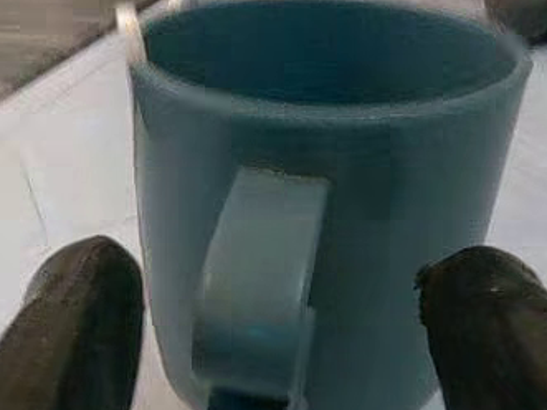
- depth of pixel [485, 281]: 8.7cm
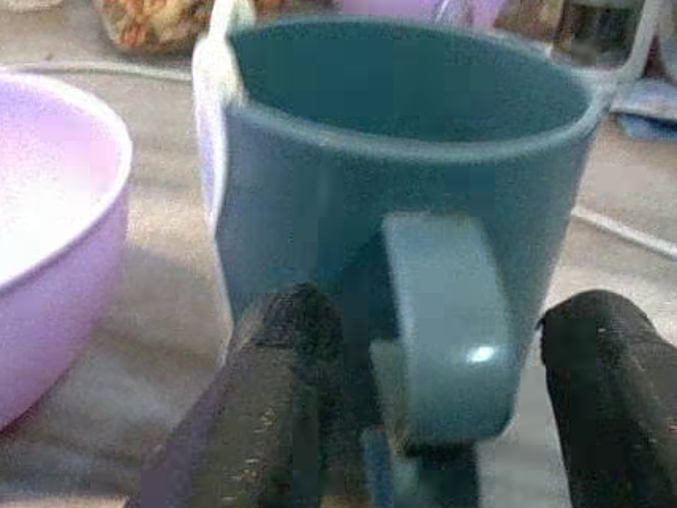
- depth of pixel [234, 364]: 7.6cm
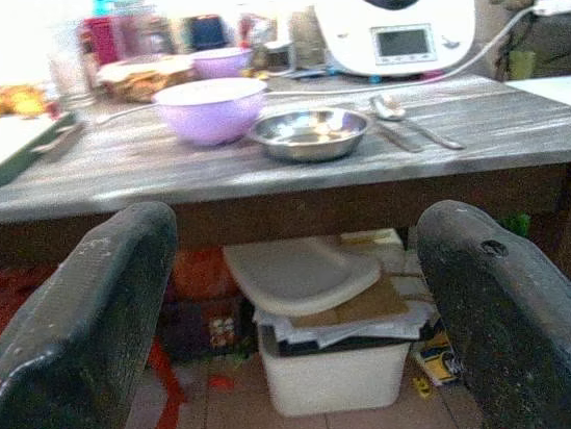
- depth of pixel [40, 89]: 74.2cm
